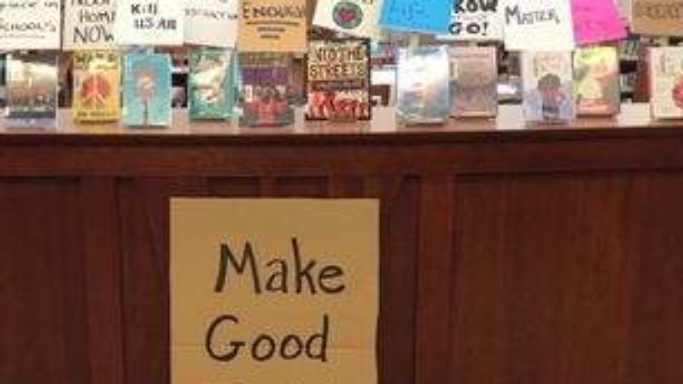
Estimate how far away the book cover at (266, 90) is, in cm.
201.0
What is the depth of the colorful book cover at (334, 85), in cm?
209.8
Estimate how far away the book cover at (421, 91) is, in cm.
204.3
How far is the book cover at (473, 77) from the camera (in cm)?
208.4
